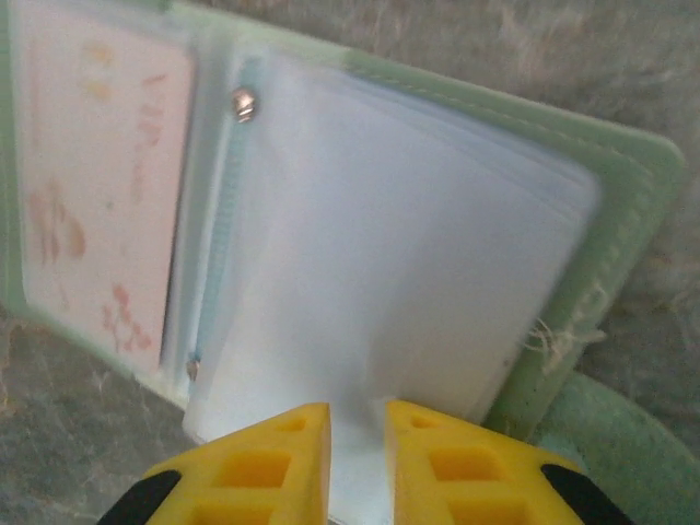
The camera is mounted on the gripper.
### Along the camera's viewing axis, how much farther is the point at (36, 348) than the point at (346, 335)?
61mm

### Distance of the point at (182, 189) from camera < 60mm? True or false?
false

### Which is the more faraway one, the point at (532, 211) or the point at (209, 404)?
the point at (209, 404)

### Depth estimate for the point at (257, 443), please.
72mm

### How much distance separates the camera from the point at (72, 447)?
160mm

